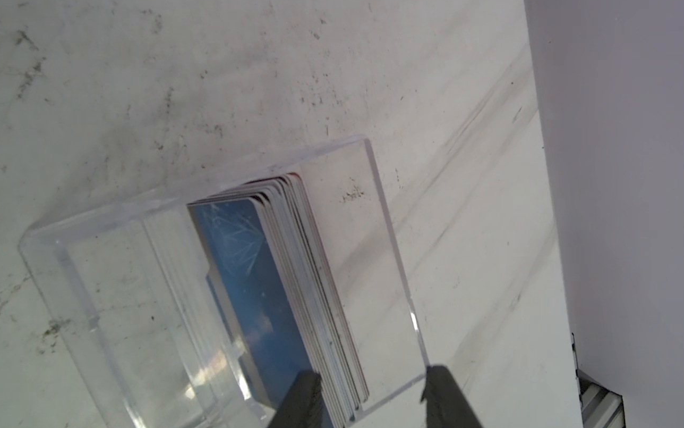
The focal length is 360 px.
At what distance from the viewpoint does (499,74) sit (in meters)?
0.260

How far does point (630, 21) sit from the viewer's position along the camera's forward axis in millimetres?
267

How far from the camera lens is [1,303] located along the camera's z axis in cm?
14.2

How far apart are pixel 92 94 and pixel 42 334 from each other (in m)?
0.087

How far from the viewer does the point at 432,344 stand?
0.817 ft

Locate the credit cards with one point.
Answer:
(310,271)

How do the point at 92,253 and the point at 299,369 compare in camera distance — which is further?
the point at 92,253

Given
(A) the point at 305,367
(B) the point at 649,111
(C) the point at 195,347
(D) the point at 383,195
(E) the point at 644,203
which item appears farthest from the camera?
(E) the point at 644,203

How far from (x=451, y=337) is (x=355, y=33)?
0.200 metres

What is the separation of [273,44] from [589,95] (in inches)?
11.74

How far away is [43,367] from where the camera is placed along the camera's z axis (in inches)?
5.92

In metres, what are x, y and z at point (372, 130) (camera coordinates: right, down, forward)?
(0.019, -0.047, 0.211)

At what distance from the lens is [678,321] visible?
324 millimetres

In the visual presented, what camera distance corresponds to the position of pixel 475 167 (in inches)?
10.05

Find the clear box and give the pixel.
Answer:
[104,271]

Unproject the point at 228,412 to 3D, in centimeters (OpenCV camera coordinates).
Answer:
(-5.4, 8.9, 18.6)

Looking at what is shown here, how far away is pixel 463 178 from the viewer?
250mm

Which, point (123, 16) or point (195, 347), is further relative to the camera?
point (195, 347)

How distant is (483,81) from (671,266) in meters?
0.250
